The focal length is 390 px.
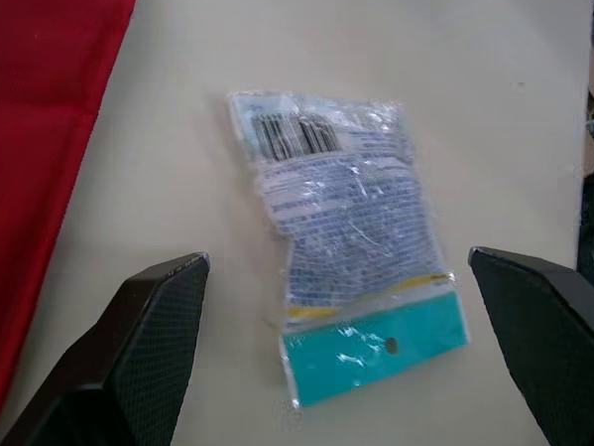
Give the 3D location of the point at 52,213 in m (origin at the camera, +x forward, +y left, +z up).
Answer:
(0.090, 0.056, 0.002)

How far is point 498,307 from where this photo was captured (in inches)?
3.48

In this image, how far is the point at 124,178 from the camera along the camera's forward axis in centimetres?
10.3

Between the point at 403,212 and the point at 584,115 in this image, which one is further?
the point at 584,115

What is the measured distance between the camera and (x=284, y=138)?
122mm

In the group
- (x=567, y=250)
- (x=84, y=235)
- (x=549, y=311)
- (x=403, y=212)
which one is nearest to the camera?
(x=549, y=311)

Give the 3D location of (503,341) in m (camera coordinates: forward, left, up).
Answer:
(0.086, -0.046, -0.027)

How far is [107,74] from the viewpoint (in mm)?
102

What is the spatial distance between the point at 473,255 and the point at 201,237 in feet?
0.239

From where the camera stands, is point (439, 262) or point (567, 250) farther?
point (567, 250)

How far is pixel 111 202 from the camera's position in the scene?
0.099 metres

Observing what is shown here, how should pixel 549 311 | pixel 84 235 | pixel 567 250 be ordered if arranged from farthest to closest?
pixel 567 250 → pixel 84 235 → pixel 549 311

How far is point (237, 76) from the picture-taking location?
125mm

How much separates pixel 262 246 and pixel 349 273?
0.102 feet

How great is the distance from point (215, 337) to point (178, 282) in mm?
28

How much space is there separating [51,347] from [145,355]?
3.6 centimetres

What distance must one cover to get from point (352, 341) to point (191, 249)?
5.8cm

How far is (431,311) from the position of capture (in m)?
0.143

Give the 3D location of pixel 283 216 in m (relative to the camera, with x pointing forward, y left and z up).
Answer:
(0.118, 0.004, 0.002)

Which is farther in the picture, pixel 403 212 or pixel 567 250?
pixel 567 250

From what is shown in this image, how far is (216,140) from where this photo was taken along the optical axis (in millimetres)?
117

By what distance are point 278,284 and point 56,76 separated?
0.077 metres

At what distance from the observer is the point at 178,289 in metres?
0.082
